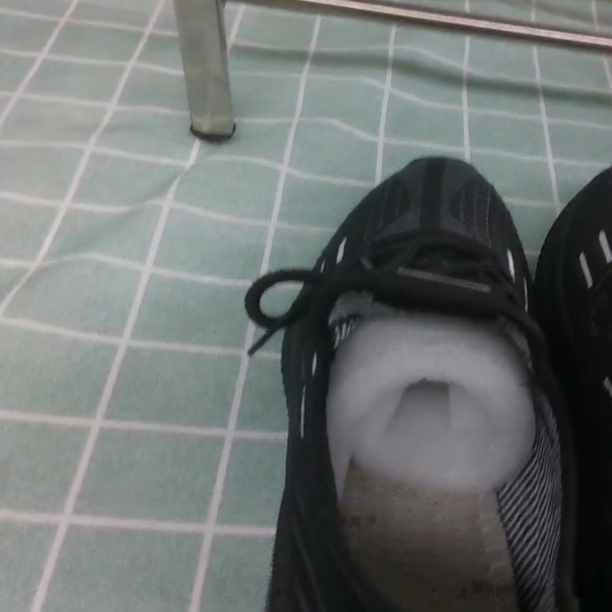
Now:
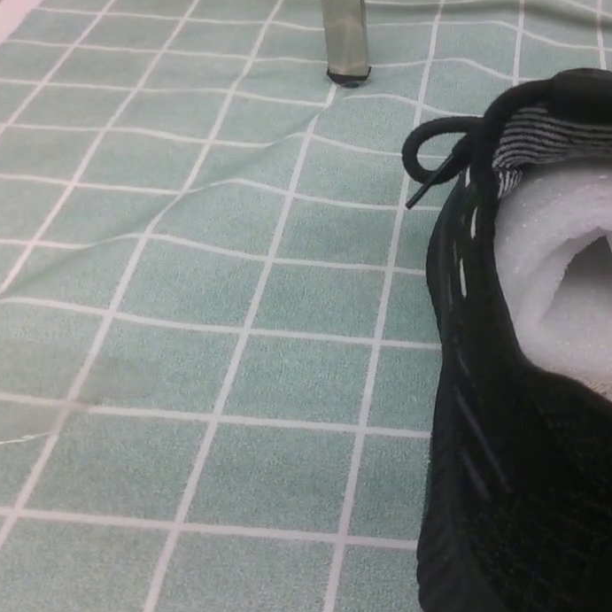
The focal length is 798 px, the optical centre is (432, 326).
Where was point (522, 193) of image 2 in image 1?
[358, 337]
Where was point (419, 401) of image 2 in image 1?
[268, 496]
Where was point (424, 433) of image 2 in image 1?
[270, 531]
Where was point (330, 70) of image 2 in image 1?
[194, 126]
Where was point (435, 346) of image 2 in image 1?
[286, 438]
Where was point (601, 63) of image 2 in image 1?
[464, 126]
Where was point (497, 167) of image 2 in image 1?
[333, 322]
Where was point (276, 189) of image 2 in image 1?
[133, 265]
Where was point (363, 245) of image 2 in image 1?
[221, 326]
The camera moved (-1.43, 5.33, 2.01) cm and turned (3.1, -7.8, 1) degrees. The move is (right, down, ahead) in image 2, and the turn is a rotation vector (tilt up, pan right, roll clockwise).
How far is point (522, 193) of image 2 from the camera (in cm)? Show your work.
Match in image 1: (358, 337)
Lens distortion: small
Without the rotation = (358, 337) rotated by (-3.1, 7.8, -1) degrees = (467, 381)
Parallax in y = 381 − 193 = 188 px
Pixels from centre = 381 − 326 = 55 px
Depth = (focal length × move down − pixels from centre × move ahead) / parallax = (798 × 5.33 − 55 × 2.01) / 188 = (4253.34 − 110.55) / 188 = 4142.79 / 188 = 22.0 cm
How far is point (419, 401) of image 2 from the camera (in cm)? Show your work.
Match in image 1: (268, 496)
Lens distortion: small
Without the rotation = (268, 496) rotated by (-3.1, 7.8, -1) degrees = (381, 540)
Parallax in y = 540 − 401 = 139 px
Pixels from centre = 540 − 326 = 214 px
Depth = (focal length × move down − pixels from centre × move ahead) / parallax = (798 × 5.33 − 214 × 2.01) / 139 = (4253.34 − 430.14) / 139 = 3823.2 / 139 = 27.5 cm
